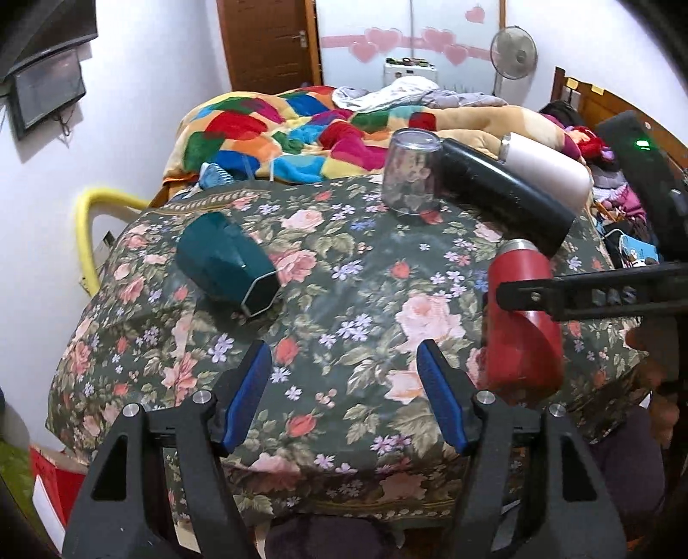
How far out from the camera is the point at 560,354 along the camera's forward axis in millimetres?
126

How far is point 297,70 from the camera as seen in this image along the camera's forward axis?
197.4 centimetres

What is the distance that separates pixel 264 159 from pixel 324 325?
0.489 meters

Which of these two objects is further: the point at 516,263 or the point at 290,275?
the point at 290,275

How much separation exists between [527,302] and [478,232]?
157 mm

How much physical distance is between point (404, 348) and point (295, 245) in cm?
15.6

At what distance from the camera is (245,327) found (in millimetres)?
220

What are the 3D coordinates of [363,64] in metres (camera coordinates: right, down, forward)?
(0.138, -1.631, 1.547)

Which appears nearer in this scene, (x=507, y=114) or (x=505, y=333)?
(x=505, y=333)

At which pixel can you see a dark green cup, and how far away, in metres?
[228,267], 0.190 metres

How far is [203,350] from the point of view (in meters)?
0.207

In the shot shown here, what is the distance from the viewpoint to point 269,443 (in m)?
0.158

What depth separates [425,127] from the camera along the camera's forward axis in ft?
2.150

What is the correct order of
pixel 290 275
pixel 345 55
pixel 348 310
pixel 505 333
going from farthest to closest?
pixel 345 55 → pixel 290 275 → pixel 348 310 → pixel 505 333

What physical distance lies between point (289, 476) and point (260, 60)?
9.675 feet

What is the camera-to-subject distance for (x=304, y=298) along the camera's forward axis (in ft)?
0.771

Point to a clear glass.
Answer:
(410, 172)

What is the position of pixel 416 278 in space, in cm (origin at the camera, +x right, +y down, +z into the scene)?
(6.5, 0.2, 23.7)

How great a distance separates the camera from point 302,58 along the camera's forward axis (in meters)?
1.876
